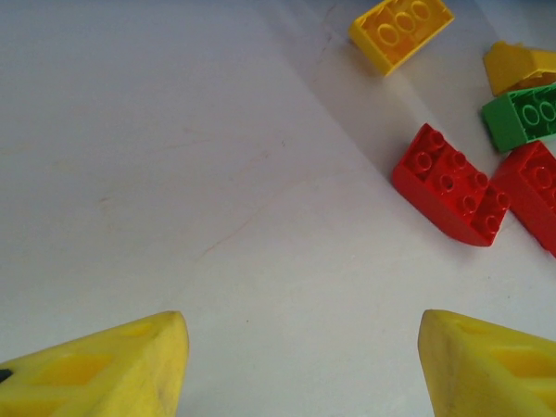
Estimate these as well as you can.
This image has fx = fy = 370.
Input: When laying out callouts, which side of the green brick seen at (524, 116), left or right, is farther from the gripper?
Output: Right.
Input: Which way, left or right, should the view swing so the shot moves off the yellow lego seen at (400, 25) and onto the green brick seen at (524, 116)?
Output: Right.
